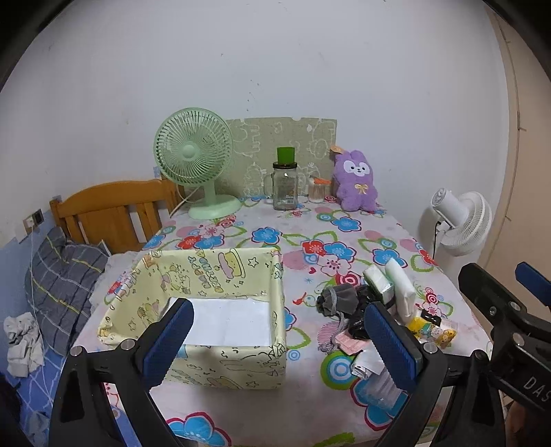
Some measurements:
depth reading for the patterned board - 66 cm
the point at 232,84 to the point at 443,155 straight line - 89 cm
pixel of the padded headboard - no padded headboard in this image
green lid (x, y) - 286,154
floral worktop in view - yes
wooden headboard (x, y) - 114,209
